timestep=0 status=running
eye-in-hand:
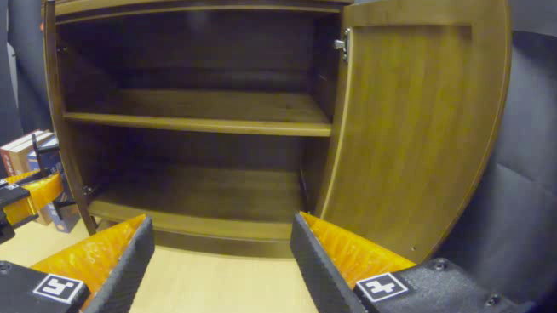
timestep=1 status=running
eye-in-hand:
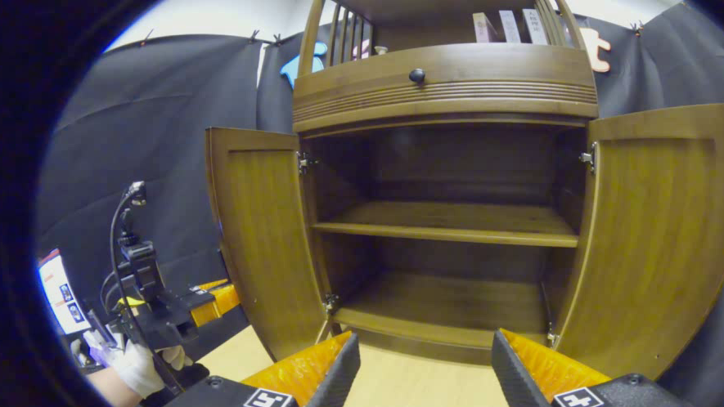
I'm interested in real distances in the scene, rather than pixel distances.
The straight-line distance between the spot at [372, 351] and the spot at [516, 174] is 70cm.
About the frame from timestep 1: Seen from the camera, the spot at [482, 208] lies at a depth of 59cm.
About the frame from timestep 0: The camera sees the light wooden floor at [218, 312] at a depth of 47cm.
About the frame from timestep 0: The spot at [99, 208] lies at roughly 56cm from the camera.
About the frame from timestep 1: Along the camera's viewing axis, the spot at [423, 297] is 69cm out.
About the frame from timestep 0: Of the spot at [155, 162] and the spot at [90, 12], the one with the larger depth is the spot at [155, 162].
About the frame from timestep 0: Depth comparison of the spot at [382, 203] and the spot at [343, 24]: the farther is the spot at [343, 24].
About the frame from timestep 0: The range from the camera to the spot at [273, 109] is 56cm.
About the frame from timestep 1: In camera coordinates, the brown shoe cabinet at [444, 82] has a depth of 37cm.
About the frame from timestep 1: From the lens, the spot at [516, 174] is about 65cm away.
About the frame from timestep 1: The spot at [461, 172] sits 73cm from the camera.
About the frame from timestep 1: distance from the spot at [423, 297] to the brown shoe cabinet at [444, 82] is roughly 63cm
